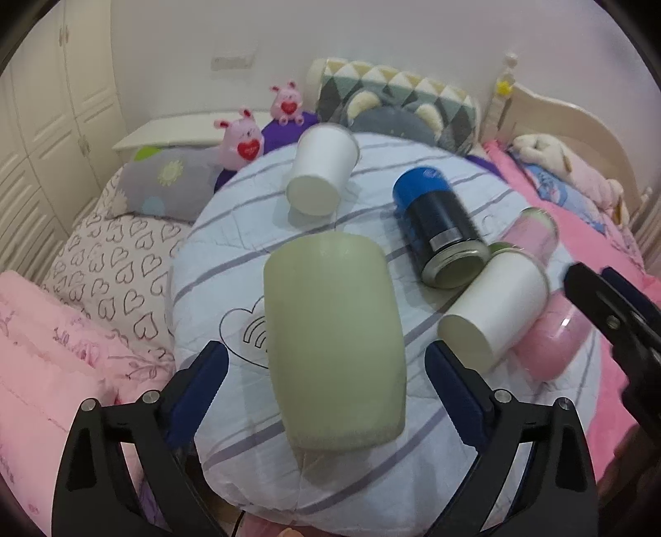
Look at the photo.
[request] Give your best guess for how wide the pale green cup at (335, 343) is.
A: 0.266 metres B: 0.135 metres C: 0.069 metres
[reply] C: 0.069 metres
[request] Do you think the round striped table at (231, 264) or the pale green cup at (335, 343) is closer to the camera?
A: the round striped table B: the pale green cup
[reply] B: the pale green cup
